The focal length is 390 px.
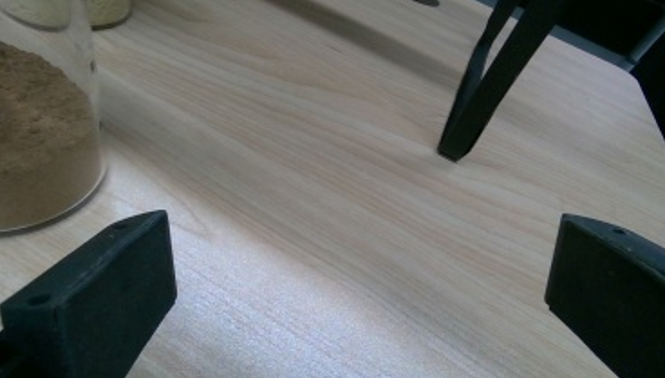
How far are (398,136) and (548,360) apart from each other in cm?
12.3

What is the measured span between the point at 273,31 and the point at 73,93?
0.565ft

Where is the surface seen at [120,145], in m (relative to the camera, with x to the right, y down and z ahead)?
(-0.084, -0.017, 0.153)

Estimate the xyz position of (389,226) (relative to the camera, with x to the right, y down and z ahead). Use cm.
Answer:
(2.4, 1.6, 16.5)

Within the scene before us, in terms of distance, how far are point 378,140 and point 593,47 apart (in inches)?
69.75

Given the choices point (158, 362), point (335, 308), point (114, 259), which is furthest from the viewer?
point (335, 308)

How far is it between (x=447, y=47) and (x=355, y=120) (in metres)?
0.165

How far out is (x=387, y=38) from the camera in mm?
306

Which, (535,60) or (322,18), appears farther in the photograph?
(535,60)

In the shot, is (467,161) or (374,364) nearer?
(374,364)

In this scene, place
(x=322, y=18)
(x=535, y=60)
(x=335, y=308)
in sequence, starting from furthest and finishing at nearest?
(x=535, y=60) > (x=322, y=18) > (x=335, y=308)

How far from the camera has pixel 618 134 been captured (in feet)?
1.008

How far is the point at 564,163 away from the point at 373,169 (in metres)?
0.141

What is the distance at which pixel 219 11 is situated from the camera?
0.840 ft

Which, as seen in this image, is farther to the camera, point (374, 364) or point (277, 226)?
point (277, 226)

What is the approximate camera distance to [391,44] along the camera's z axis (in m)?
0.301

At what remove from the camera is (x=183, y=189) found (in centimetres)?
14.7

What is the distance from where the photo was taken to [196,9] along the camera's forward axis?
24.7 cm

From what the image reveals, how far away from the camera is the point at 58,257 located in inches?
4.54

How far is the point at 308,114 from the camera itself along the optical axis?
20.3 centimetres

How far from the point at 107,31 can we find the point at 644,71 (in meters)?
1.756

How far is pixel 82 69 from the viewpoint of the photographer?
0.108m

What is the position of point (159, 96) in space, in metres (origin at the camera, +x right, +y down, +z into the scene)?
(-0.080, -0.043, 0.180)
